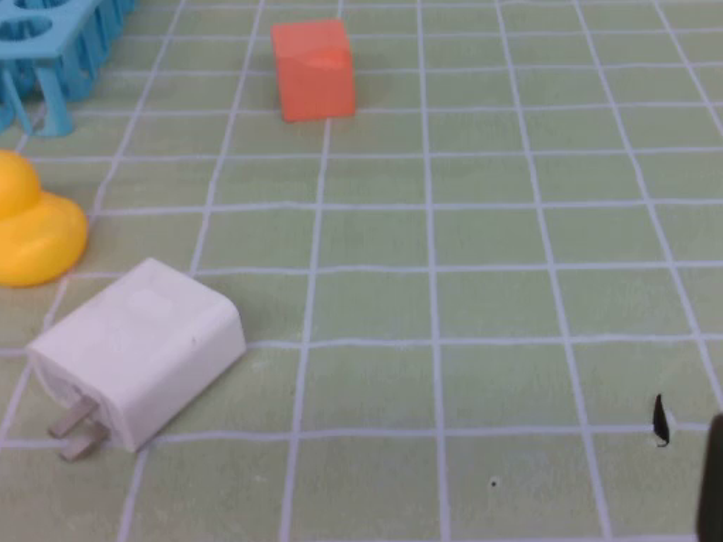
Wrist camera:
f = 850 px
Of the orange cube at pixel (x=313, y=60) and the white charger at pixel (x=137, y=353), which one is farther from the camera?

The orange cube.

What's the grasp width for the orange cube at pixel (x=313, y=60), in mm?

Roughly 36 millimeters.

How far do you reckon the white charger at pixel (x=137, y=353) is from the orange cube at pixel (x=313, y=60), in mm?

Roughly 193 millimeters.

